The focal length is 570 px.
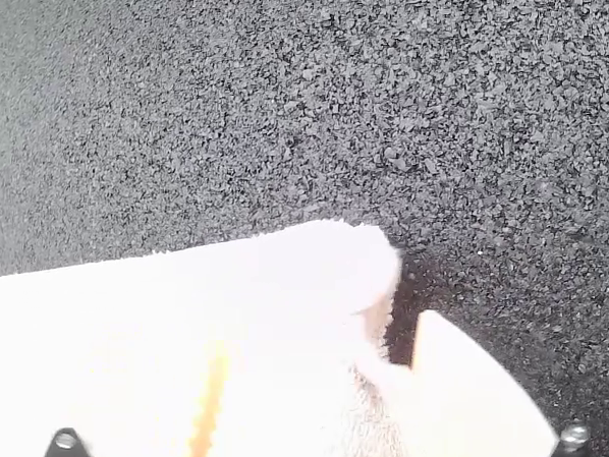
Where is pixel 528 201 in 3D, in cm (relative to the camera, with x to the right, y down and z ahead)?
(4.6, -0.6, 10.8)

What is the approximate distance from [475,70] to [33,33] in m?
0.196

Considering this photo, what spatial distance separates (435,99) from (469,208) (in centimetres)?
2.5

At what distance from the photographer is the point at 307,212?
136 mm

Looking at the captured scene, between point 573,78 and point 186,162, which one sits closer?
point 573,78

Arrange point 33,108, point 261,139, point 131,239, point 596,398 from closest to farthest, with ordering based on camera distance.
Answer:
point 596,398 < point 261,139 < point 131,239 < point 33,108

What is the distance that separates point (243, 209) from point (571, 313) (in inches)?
3.37

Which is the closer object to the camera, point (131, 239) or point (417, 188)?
point (417, 188)

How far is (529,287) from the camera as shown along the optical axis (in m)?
0.108

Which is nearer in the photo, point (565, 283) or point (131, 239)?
point (565, 283)

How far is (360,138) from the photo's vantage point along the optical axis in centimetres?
12.9

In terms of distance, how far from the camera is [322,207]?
134 mm

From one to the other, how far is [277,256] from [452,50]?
0.202 ft

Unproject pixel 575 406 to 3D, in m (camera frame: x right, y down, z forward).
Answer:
(0.058, 0.038, 0.101)

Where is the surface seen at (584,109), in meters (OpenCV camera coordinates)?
(0.058, -0.025, 0.101)

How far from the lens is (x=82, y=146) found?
18.4 cm

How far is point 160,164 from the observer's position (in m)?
0.162

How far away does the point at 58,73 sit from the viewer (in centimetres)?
19.6

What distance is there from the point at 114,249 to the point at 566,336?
137 millimetres

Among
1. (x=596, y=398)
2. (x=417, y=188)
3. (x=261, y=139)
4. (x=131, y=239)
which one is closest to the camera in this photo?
(x=596, y=398)

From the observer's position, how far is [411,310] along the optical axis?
0.395 feet

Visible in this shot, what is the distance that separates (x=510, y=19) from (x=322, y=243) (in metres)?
0.067

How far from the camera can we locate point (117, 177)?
173 mm
